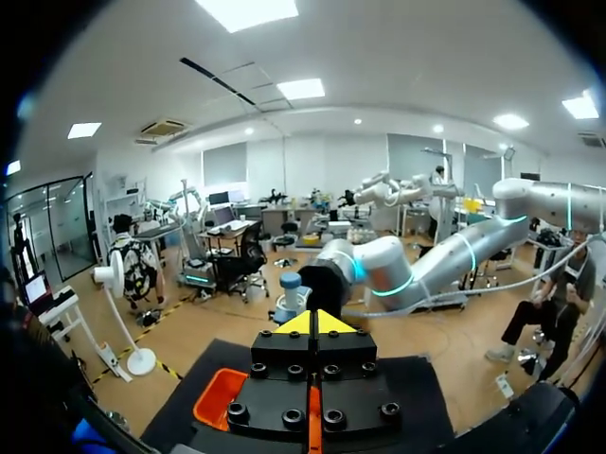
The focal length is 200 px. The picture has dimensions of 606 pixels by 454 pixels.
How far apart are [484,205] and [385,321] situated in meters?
4.24

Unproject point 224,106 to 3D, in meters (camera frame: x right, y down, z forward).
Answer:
(-1.403, -2.100, 2.509)

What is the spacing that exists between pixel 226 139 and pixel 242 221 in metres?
3.02

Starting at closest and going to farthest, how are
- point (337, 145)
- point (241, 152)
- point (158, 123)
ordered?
point (158, 123)
point (337, 145)
point (241, 152)

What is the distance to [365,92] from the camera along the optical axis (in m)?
2.35

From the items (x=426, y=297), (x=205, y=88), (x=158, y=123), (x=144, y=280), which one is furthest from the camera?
(x=158, y=123)

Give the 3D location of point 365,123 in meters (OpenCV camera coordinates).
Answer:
(1.114, -2.396, 3.658)

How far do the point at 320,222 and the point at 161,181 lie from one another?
14.553ft

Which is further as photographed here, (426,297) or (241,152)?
(241,152)

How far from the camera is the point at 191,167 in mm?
5004

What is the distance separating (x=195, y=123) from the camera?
2.91m

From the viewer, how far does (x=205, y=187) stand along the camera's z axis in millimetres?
5310

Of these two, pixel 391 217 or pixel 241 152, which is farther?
pixel 241 152

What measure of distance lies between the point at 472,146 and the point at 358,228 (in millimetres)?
5051

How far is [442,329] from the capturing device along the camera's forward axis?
4.624 ft

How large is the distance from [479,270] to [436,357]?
2006mm

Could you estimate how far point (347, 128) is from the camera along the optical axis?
4.08 m

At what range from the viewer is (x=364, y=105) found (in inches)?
110.45

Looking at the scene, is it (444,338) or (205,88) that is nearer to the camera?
(444,338)

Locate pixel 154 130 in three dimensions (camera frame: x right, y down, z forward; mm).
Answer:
(-2882, -1959, 2430)

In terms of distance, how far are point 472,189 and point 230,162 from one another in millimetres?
6784

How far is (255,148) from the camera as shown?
4.82 m

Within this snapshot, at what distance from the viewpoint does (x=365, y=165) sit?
177.76 inches
